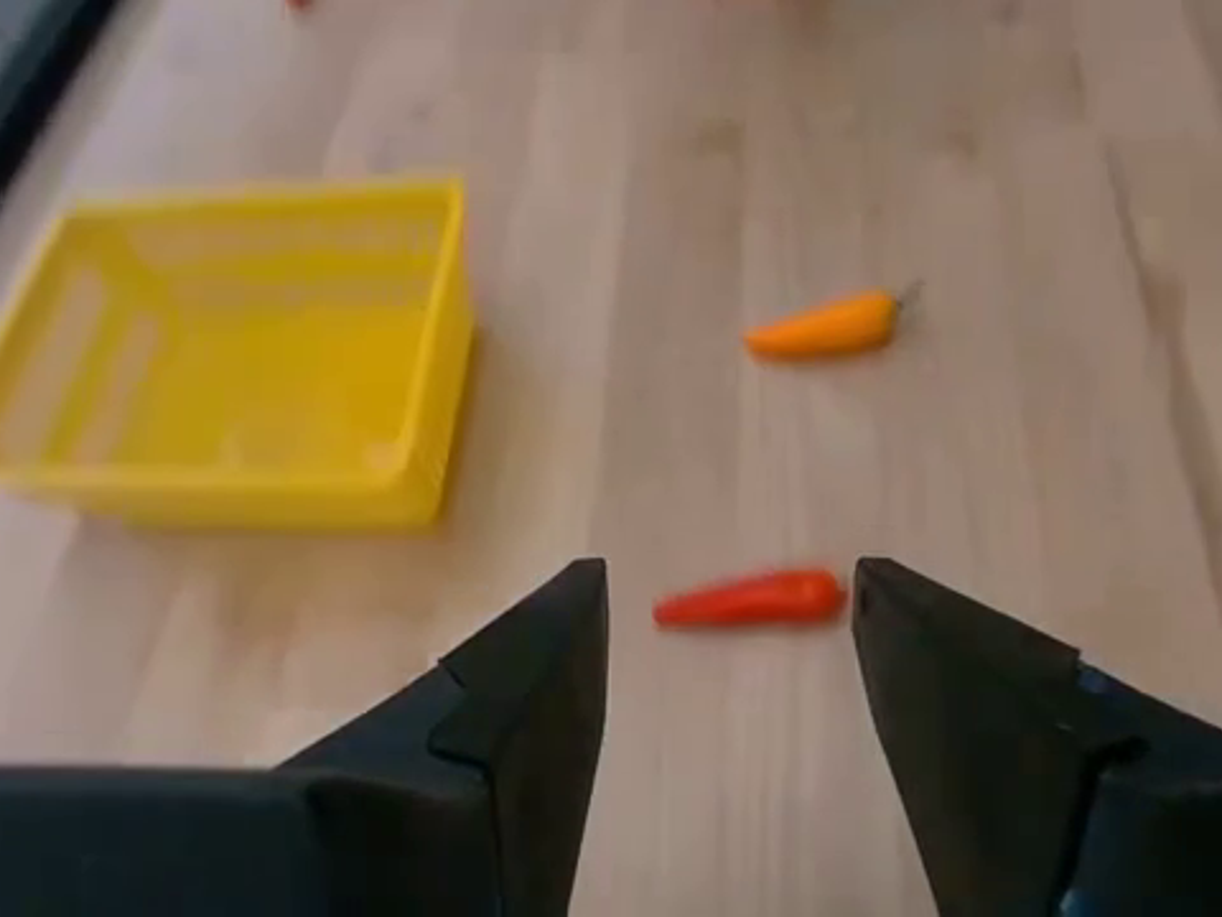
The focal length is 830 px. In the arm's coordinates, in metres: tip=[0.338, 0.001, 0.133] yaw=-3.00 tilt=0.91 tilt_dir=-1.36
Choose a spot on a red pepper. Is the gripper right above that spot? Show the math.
Red pepper: at (790, 597)
Going straight down, the gripper lands at: (747, 799)
Gap right in the picture ≈ 0.017 m
Gap up in the picture ≈ 0.053 m
Picture right, in the arm's axes = (cos(yaw), sin(yaw)) = (cos(-3.00), sin(-3.00)) = (-0.990, -0.141)
Picture up, in the arm's axes = (-sin(yaw), cos(yaw)) = (0.141, -0.990)
Move = gap right · picture right + gap up · picture up = 0.017 · (-0.990, -0.141) + 0.053 · (0.141, -0.990) = (-0.009, -0.055) m
New position = tip + move = (0.338, 0.001) + (-0.009, -0.055) = (0.329, -0.054) m
Distance to move = √((-0.009)² + (-0.055)²) = 0.056 m
Lined up (within 0.02 m)? 0.056 ≥ 0.02, so no
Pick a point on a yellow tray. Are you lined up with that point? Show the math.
Yellow tray: at (220, 383)
Going straight down, the gripper lands at: (747, 799)
Gap right in the picture ≈ -0.192 m
Gap up in the picture ≈ 0.152 m
Picture right, in the arm's axes = (cos(yaw), sin(yaw)) = (cos(-3.00), sin(-3.00)) = (-0.990, -0.141)
Picture up, in the arm's axes = (-sin(yaw), cos(yaw)) = (0.141, -0.990)
Move = gap right · picture right + gap up · picture up = -0.192 · (-0.990, -0.141) + 0.152 · (0.141, -0.990) = (0.212, -0.123) m
New position = tip + move = (0.338, 0.001) + (0.212, -0.123) = (0.550, -0.122) m
Distance to move = √(0.212² + (-0.123)²) = 0.245 m
Lined up (within 0.02 m)? 0.245 ≥ 0.02, so no
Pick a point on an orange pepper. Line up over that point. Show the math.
Orange pepper: at (846, 327)
Going straight down, the gripper lands at: (747, 799)
Gap right in the picture ≈ 0.043 m
Gap up in the picture ≈ 0.147 m
Picture right, in the arm's axes = (cos(yaw), sin(yaw)) = (cos(-3.00), sin(-3.00)) = (-0.990, -0.141)
Picture up, in the arm's axes = (-sin(yaw), cos(yaw)) = (0.141, -0.990)
Move = gap right · picture right + gap up · picture up = 0.043 · (-0.990, -0.141) + 0.147 · (0.141, -0.990) = (-0.022, -0.152) m
New position = tip + move = (0.338, 0.001) + (-0.022, -0.152) = (0.316, -0.151) m
Distance to move = √((-0.022)² + (-0.152)²) = 0.154 m
Already lined up (within 0.02 m)? 0.154 ≥ 0.02, so no
